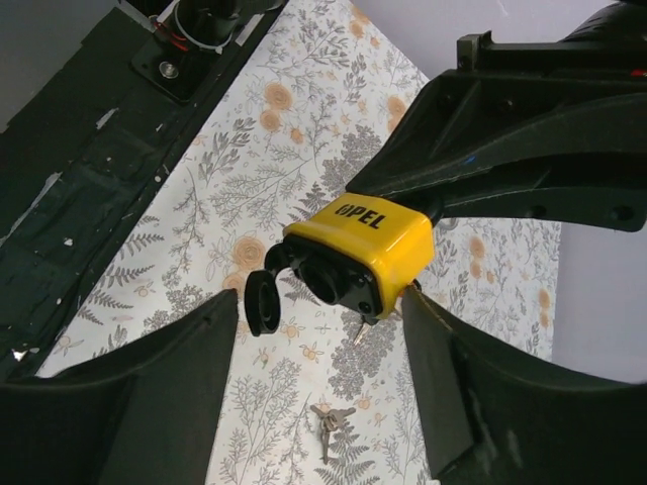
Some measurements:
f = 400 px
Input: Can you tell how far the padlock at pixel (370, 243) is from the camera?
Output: About 13.1cm
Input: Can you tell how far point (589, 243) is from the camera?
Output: About 80.1cm
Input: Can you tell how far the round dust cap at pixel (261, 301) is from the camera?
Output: About 14.0cm
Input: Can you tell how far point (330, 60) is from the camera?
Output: About 57.9cm
